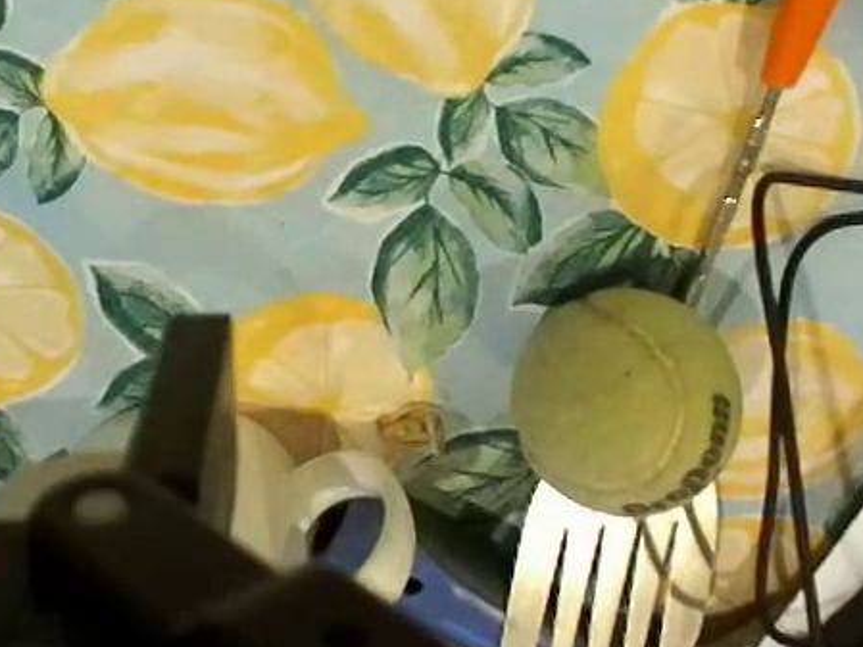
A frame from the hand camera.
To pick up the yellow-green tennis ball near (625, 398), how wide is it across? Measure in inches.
2.5
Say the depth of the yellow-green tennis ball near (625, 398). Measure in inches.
15.1
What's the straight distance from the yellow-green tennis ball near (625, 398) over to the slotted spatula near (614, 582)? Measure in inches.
3.9
